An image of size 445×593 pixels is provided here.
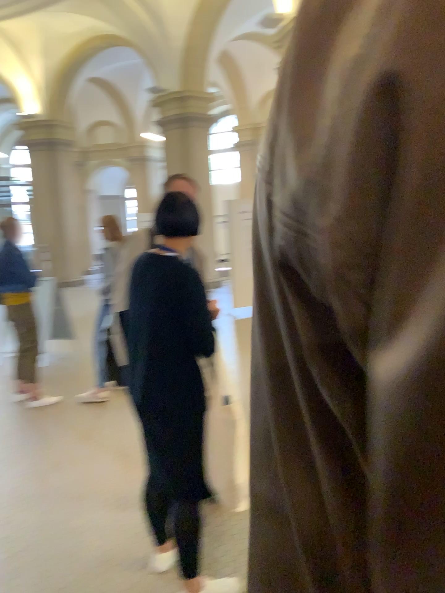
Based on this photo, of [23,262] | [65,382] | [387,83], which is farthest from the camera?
[65,382]

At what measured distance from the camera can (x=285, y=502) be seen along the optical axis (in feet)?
0.87

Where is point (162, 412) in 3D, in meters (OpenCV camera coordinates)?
(-0.23, 0.44, 1.86)

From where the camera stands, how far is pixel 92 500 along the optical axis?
275 centimetres

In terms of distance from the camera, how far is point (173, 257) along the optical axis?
1836 mm

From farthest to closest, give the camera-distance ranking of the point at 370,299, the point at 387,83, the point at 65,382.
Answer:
the point at 65,382
the point at 370,299
the point at 387,83

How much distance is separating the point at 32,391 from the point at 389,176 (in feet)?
15.4

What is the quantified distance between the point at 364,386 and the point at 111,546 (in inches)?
99.5

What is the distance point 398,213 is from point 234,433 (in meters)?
1.78

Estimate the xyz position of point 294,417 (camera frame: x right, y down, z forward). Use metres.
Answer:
(0.03, 0.06, 0.24)

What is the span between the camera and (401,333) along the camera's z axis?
7.1 inches

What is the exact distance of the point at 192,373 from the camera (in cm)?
185

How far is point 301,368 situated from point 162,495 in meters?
1.97

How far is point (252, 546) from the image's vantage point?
0.31 m

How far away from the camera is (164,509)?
1998 millimetres

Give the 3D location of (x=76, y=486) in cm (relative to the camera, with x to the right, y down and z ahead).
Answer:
(-87, 113, 291)

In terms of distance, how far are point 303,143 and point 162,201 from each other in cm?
175

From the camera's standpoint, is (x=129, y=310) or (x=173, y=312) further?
(x=129, y=310)

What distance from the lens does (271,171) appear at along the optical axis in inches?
7.8

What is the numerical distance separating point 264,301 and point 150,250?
171 cm

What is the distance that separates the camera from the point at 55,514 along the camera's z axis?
2.63 meters

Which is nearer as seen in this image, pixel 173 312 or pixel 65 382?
pixel 173 312

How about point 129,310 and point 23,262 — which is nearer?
point 129,310
